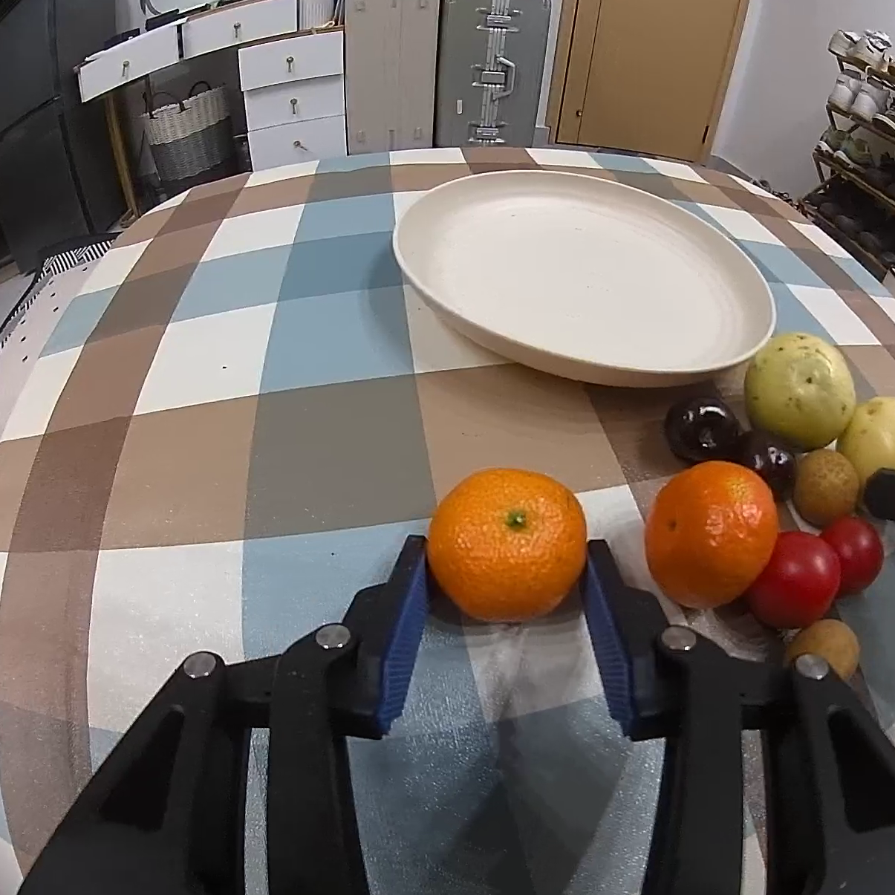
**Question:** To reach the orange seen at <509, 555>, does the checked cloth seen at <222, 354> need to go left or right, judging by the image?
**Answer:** right

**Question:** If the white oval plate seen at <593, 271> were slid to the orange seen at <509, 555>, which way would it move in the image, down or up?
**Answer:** down

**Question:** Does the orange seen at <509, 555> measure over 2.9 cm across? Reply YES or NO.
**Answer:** YES

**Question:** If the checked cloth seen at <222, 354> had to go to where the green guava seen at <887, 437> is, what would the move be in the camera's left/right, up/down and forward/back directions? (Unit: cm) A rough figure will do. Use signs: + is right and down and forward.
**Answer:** 27, 4, -5

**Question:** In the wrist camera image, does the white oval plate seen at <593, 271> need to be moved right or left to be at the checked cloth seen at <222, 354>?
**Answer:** left

